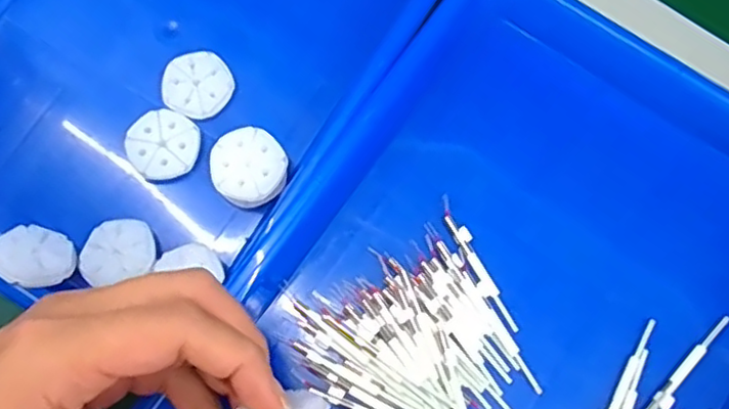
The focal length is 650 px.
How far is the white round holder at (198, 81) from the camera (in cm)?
36.1
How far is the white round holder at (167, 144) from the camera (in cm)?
35.0
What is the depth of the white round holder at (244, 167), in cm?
34.3
